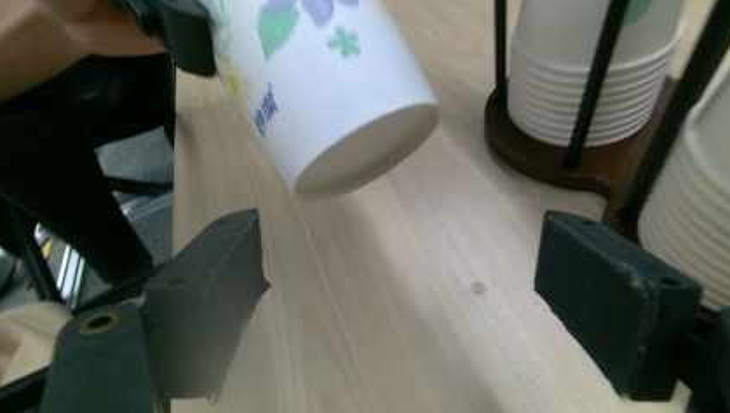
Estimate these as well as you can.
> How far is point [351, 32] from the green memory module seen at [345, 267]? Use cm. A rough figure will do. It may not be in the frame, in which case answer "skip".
skip
